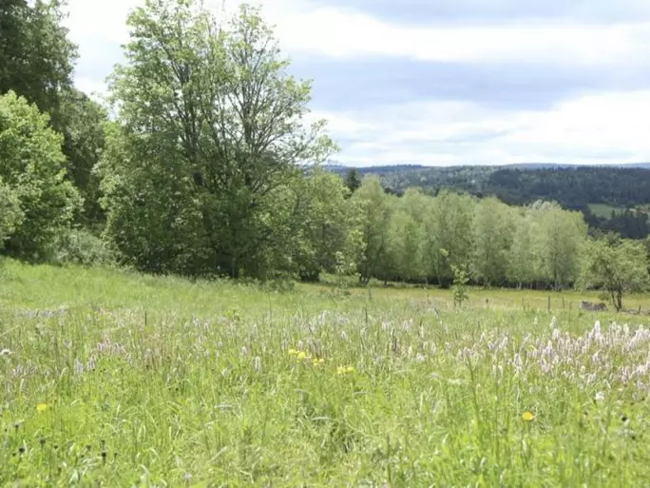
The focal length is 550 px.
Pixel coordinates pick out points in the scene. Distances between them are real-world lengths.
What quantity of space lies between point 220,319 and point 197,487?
562cm

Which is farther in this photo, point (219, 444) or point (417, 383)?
point (417, 383)

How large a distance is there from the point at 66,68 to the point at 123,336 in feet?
129

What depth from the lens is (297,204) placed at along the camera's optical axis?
3394 cm

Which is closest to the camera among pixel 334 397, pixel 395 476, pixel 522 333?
pixel 395 476

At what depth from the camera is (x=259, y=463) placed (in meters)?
3.04

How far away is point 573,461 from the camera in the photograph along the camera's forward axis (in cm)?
255

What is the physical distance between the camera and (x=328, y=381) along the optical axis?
4.43m

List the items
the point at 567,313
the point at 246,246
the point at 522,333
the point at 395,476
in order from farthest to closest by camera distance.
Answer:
the point at 246,246, the point at 567,313, the point at 522,333, the point at 395,476

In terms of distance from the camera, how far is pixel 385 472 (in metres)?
2.87

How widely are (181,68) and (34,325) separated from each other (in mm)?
28673

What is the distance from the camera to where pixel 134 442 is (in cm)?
339

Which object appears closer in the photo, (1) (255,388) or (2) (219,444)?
(2) (219,444)

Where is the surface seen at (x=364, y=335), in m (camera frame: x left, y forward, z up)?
(-0.43, 6.01, -1.00)

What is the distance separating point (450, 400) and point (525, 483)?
132 centimetres

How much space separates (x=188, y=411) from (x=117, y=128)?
31475mm

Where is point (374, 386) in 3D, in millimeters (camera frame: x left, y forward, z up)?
(-404, 4446, -1157)

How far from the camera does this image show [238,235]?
31.6m

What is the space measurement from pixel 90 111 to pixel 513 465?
50086 millimetres

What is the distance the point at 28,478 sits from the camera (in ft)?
9.31

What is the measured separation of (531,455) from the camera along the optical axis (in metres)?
2.82

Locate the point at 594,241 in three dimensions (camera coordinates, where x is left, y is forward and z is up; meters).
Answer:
(-30.36, 61.78, 0.32)

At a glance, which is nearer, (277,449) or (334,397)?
(277,449)
